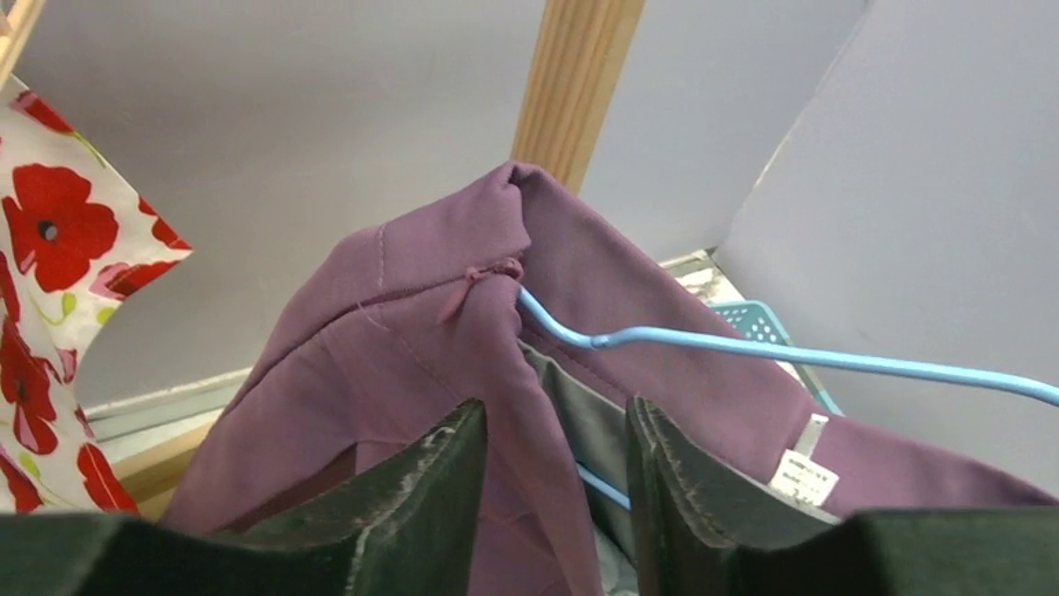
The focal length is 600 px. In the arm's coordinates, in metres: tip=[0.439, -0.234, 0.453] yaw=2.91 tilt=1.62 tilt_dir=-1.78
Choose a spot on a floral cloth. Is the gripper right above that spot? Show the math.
Floral cloth: at (91, 246)
Spot straight below the gripper: (548, 433)
Error right in the image: about -0.235 m
Error up in the image: about 0.178 m
Image right, in the arm's axes = (cos(yaw), sin(yaw)) = (cos(2.91), sin(2.91)) = (-0.973, 0.230)
Image up, in the arm's axes = (-sin(yaw), cos(yaw)) = (-0.230, -0.973)
Move = error right * image right + error up * image up = -0.235 * (-0.973, 0.230) + 0.178 * (-0.230, -0.973) = (0.188, -0.227) m
Goal = tip + move = (0.439, -0.234) + (0.188, -0.227) = (0.627, -0.461) m
Distance to move = sqrt(0.188^2 + (-0.227)^2) = 0.295 m
Lined up (within 0.02 m)? 0.295 >= 0.02, so no
